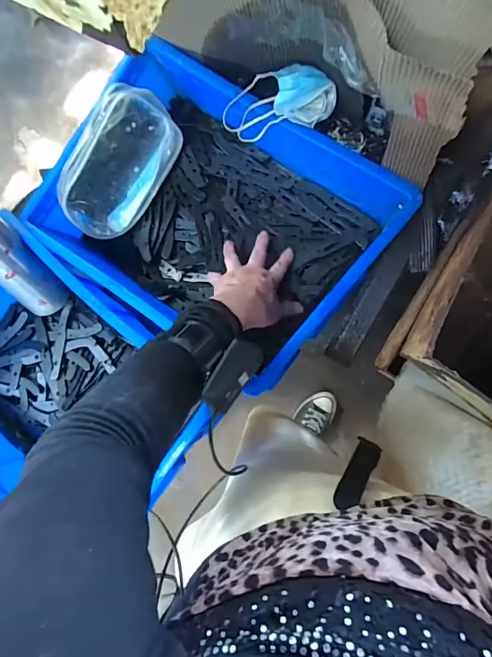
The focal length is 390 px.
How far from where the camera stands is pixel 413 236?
48.2 centimetres

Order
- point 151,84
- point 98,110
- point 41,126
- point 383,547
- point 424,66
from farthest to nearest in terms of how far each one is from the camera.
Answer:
point 41,126, point 151,84, point 98,110, point 424,66, point 383,547

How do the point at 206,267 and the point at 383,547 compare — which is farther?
the point at 206,267

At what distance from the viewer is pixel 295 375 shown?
1.198 m

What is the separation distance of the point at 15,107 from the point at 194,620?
1.694 metres

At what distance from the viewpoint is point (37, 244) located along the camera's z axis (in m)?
0.515

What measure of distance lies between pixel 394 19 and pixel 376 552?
0.350 meters

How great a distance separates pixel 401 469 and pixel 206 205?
0.460 metres

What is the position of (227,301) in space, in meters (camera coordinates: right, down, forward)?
(-0.020, -0.029, 0.426)

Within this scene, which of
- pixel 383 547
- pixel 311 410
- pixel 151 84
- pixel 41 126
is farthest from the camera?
pixel 41 126

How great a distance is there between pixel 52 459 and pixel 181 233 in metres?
0.416

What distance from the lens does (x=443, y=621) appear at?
0.509ft

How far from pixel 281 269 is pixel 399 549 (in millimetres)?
377

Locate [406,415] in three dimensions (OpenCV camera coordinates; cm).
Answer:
(19.4, 10.5, 46.8)

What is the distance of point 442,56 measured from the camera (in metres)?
0.292

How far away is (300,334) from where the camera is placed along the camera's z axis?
43.8cm

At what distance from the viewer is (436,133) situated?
1.196ft

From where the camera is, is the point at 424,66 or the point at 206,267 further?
the point at 206,267

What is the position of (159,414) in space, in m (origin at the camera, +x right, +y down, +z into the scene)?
(-0.071, 0.071, 0.321)

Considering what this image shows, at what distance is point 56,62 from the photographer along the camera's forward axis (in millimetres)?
1280

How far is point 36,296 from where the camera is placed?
22.41 inches

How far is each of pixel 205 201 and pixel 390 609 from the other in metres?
0.532

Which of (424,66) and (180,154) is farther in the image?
(180,154)
